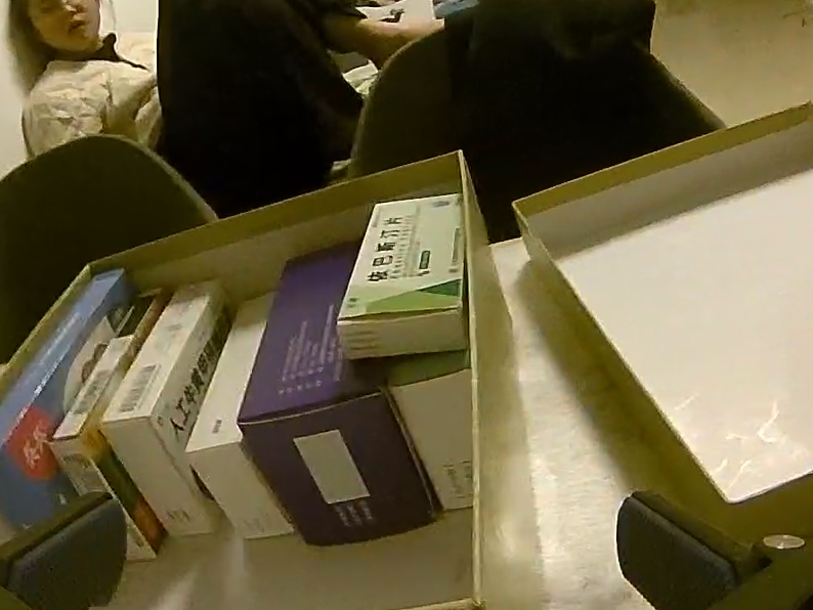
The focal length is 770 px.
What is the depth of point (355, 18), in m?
1.23
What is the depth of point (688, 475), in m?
0.29
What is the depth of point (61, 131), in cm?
134.7
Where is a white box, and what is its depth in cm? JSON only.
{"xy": [219, 460], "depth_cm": 34.4}
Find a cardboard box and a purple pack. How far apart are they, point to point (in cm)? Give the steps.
Cardboard box: at (8, 455), depth ≈ 31.7 cm
Purple pack: at (322, 428), depth ≈ 31.3 cm
Gap in the image plane ≈ 14.6 cm
Depth gap = 31.7 − 31.3 = 0.4 cm
Distance = √(gap in the image plane² + depth gap²) = √(14.6² + 0.4²) = 14.6 cm
